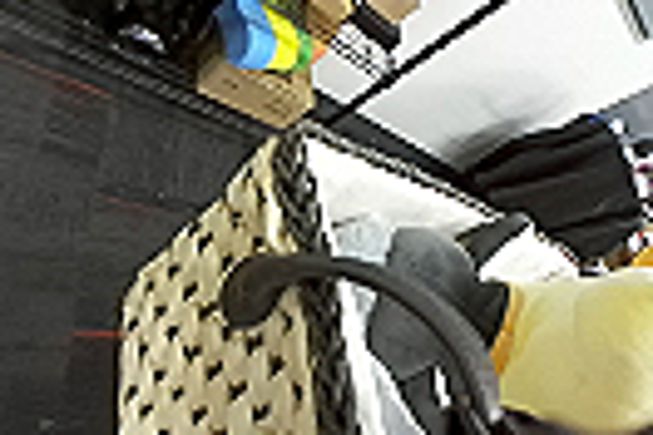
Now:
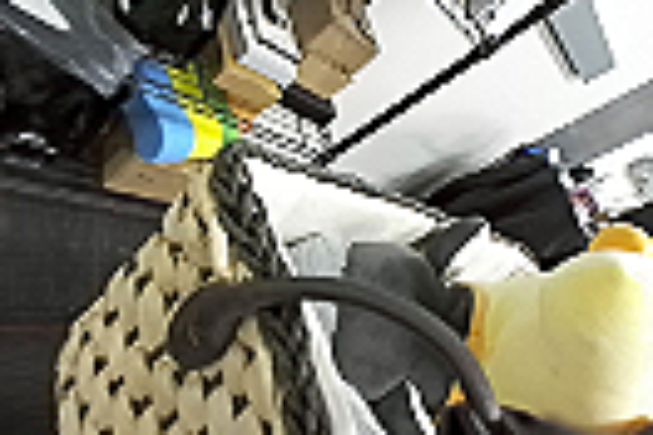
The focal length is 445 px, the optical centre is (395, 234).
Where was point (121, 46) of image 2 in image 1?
out of view
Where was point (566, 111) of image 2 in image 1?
[632, 79]
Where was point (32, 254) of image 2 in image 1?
[132, 146]
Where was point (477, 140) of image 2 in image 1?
[538, 104]
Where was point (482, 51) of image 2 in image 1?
out of view
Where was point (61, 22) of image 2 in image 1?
out of view
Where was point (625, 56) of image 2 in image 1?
out of view
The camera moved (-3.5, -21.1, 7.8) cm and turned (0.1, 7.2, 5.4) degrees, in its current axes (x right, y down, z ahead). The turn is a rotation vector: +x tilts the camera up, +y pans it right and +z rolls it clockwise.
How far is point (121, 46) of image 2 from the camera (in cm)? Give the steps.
Match in image 1: out of view, so can't triangulate
Depth by eye ~ 68.0 cm
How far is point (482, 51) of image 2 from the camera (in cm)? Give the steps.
Match in image 1: out of view, so can't triangulate
Depth by eye ~ 86.3 cm
